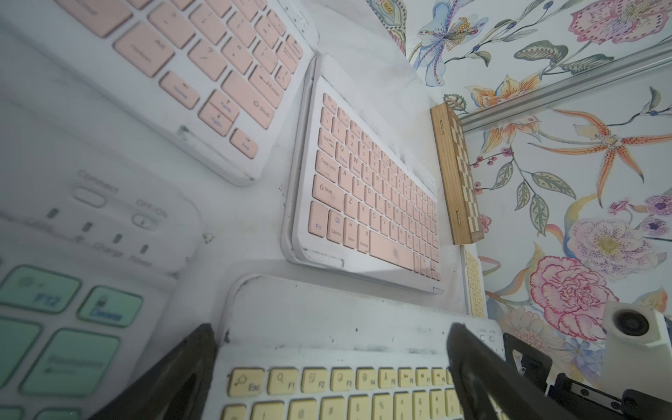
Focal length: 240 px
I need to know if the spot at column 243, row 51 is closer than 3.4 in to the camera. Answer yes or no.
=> No.
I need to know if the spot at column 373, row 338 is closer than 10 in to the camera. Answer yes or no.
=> Yes.
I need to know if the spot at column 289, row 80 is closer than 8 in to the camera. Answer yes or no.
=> Yes.
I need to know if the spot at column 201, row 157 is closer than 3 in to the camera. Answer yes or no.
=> No.
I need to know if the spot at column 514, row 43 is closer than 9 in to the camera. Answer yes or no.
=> No.
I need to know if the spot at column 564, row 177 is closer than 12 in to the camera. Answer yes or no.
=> No.
